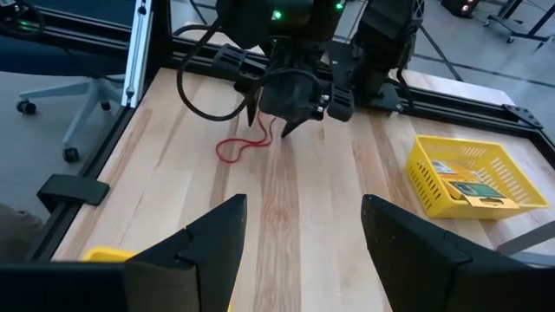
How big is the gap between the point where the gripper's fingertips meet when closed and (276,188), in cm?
24.7

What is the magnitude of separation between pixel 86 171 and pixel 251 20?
0.25 m

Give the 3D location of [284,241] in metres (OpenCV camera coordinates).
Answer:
(0.008, 0.093, 0.311)

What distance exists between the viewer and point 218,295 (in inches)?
2.92

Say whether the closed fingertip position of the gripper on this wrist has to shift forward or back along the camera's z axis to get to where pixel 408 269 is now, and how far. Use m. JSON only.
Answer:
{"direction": "back", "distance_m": 0.035}

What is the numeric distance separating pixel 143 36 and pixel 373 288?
430 mm

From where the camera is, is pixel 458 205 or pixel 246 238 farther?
pixel 458 205

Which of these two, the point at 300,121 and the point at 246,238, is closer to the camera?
the point at 246,238

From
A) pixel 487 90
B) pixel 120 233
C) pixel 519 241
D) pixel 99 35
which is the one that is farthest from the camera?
pixel 487 90

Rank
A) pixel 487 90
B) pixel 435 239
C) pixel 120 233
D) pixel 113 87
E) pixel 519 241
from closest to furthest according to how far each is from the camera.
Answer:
pixel 435 239
pixel 120 233
pixel 519 241
pixel 487 90
pixel 113 87

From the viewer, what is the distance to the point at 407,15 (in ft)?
1.30

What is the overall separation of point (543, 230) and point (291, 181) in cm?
28.7

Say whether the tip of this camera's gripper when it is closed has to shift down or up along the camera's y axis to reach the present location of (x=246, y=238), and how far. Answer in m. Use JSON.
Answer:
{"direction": "down", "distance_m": 0.070}

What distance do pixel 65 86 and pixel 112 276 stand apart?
1.70 m

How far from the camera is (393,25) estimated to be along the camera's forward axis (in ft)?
1.33

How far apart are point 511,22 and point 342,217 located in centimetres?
508.2

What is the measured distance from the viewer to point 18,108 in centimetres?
134.1

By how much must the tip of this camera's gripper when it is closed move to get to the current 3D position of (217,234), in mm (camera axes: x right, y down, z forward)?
(-26, 1, -38)

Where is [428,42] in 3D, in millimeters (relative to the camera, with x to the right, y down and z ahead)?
(1752, -1322, 3238)

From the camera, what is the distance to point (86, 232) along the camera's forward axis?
10.70 inches

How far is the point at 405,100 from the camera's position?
519 mm

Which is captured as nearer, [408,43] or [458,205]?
[458,205]

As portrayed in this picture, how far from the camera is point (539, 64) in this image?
3.47m

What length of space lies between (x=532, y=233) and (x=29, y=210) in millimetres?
1451

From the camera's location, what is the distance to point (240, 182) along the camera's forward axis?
349 mm

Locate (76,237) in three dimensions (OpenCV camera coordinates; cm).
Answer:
(-19.2, 7.7, 26.7)

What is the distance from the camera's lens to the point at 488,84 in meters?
2.83
